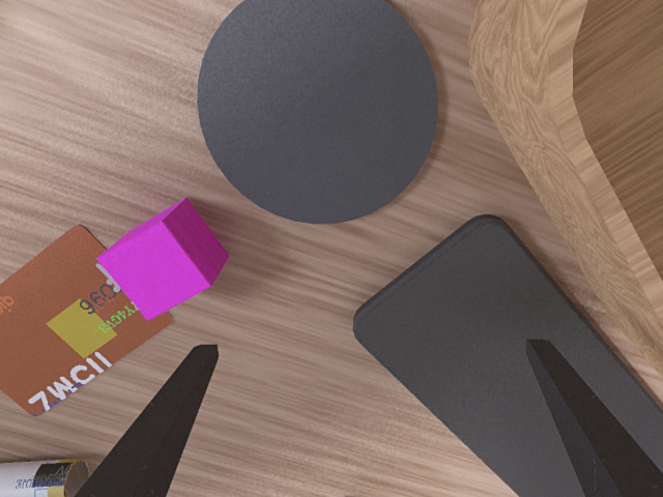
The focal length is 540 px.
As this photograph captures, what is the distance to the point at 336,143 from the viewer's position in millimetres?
197

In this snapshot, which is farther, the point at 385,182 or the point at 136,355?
the point at 136,355

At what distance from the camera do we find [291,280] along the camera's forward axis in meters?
0.223

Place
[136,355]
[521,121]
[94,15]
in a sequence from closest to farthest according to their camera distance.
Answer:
[521,121] → [94,15] → [136,355]

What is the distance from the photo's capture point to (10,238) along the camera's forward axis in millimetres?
223

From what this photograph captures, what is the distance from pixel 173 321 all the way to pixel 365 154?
10.8cm

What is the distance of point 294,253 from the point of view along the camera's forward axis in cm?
21.9

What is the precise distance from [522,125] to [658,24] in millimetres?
82

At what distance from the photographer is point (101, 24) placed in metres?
0.191

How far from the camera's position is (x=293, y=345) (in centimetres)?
23.5

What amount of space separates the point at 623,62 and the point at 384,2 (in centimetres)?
8.6

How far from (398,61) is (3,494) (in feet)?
0.810

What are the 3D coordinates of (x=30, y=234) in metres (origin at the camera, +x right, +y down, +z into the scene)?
(-0.118, -0.005, 0.222)

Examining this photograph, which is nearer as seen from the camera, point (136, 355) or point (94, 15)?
point (94, 15)

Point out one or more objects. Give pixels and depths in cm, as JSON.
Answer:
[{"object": "battery", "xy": [12, 479], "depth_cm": 24.9}, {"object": "phone", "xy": [483, 364], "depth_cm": 22.4}, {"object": "cube", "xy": [166, 259], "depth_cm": 19.1}, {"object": "coaster", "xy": [317, 106], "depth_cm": 19.2}, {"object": "card", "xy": [52, 324], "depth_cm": 23.6}]

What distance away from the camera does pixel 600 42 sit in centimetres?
17.9

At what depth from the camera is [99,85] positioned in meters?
0.198

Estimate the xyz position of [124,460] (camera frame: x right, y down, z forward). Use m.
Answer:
(-0.038, 0.039, 0.102)
